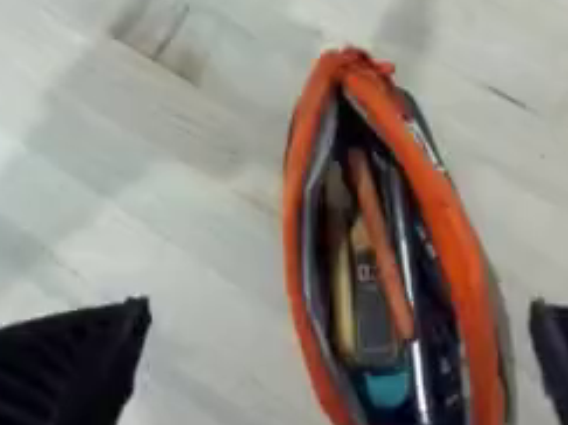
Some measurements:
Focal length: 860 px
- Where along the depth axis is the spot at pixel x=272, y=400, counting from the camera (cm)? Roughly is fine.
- 47 cm
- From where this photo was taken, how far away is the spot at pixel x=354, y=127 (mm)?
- 453 mm
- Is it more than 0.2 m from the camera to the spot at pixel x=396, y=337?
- yes
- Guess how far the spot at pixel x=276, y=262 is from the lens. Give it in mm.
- 499 mm
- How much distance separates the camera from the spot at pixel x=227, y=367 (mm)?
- 484 mm
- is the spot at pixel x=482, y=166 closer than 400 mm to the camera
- no
